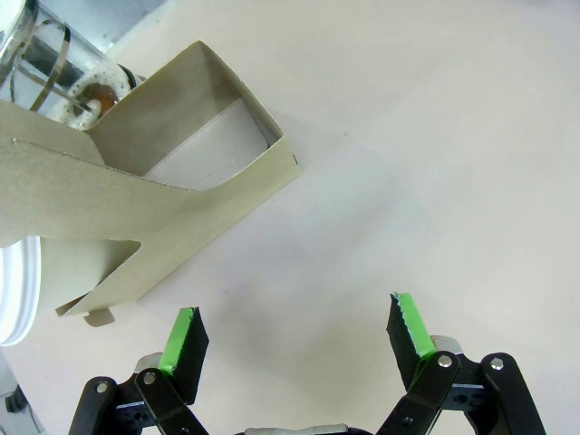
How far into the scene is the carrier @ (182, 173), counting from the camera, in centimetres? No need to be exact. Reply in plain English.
Along the camera's viewing axis, the carrier @ (182, 173) is 26 centimetres out.
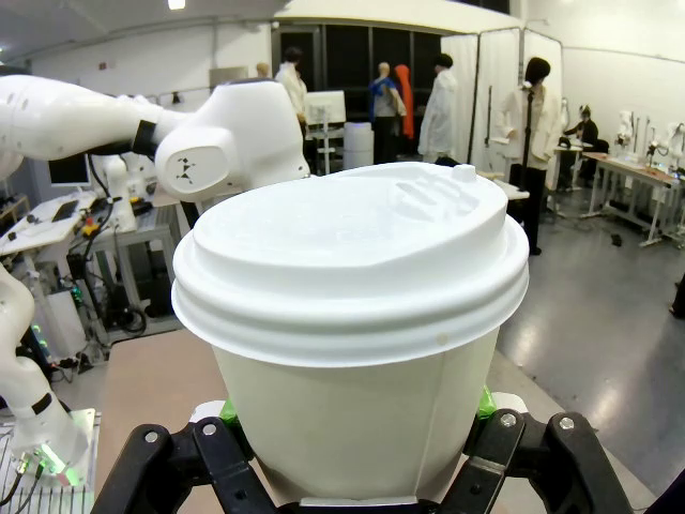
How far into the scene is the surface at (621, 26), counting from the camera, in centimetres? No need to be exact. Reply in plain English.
Along the camera's viewing axis, the surface at (621, 26) is 360 centimetres out.
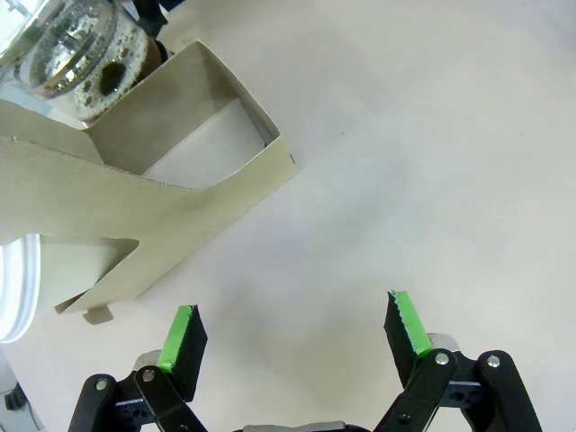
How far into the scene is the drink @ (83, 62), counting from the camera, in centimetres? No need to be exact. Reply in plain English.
Along the camera's viewing axis, the drink @ (83, 62) is 16 centimetres out.
